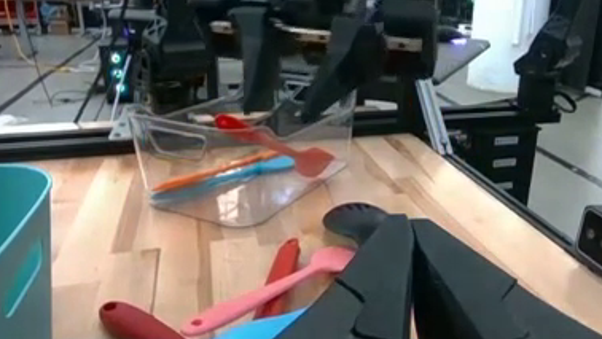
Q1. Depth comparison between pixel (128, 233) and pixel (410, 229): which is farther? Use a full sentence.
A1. Comparing pixel (128, 233) with pixel (410, 229), the object at greater depth is pixel (128, 233).

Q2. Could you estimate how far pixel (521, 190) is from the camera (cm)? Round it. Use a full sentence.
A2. Pixel (521, 190) sits 87 centimeters from the camera.

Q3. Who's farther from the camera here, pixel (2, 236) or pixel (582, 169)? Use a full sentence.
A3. Between pixel (582, 169) and pixel (2, 236), the one that lies farther from the camera is pixel (582, 169).

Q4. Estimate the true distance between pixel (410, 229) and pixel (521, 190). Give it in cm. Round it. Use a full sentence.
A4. Pixel (521, 190) lies at a distance from pixel (410, 229) of about 86 centimeters.

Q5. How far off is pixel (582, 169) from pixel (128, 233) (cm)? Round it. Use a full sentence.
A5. Between pixel (128, 233) and pixel (582, 169), the distance is 269 centimeters.

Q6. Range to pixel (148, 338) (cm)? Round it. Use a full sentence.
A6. Pixel (148, 338) sits 35 centimeters from the camera.

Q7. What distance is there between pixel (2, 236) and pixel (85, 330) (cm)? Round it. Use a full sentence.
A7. From pixel (2, 236) to pixel (85, 330) it is 8 centimeters.

